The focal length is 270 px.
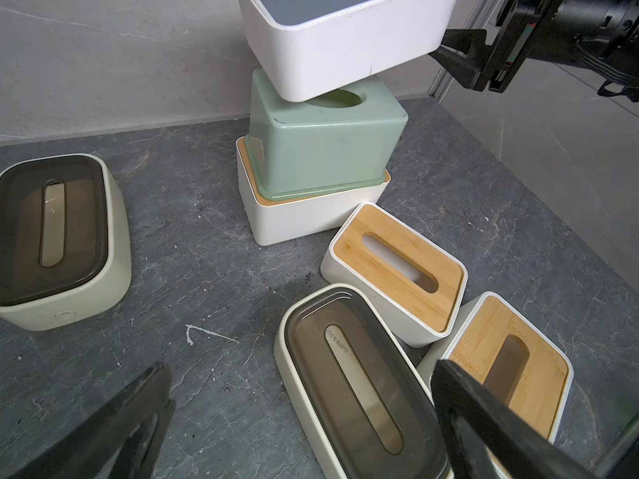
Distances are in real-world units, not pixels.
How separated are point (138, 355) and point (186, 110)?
0.438m

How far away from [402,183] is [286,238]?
0.937ft

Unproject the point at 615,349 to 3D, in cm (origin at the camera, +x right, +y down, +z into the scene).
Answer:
(46.5, 16.2, 46.1)

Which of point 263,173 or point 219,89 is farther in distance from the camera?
point 219,89

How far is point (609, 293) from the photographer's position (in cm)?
52.5

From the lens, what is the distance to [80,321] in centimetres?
30.1

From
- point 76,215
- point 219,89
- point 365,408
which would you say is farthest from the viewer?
point 219,89

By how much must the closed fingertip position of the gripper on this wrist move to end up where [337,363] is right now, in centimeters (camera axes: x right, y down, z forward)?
(2.3, 7.2, 18.7)

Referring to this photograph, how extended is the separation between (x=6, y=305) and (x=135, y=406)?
29.1 cm

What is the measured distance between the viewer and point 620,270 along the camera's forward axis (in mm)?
601

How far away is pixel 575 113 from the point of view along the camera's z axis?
1.968 ft

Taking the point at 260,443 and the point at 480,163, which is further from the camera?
the point at 480,163

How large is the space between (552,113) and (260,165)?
695 millimetres

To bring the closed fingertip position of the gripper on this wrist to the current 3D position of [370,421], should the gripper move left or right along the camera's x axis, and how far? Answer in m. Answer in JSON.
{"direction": "right", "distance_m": 0.053}

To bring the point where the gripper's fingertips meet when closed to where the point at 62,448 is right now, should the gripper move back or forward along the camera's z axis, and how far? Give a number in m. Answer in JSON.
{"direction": "back", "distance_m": 0.037}

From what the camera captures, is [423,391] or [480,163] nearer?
[423,391]

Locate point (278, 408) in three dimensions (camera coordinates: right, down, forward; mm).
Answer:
(-47, 178, 306)

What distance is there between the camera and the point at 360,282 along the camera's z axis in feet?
1.150

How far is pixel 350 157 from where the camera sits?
339 mm

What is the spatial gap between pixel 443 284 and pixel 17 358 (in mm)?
505

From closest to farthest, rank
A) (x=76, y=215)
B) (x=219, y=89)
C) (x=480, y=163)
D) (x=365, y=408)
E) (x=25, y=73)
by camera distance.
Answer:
(x=365, y=408) < (x=76, y=215) < (x=25, y=73) < (x=219, y=89) < (x=480, y=163)

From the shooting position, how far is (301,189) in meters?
0.351

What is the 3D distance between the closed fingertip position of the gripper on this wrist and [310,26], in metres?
0.223

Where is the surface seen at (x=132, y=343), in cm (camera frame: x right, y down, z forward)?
(-21.9, 11.3, 30.4)

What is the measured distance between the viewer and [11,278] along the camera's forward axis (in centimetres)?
24.7

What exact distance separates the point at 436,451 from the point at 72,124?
0.690m

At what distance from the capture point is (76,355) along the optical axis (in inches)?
11.21
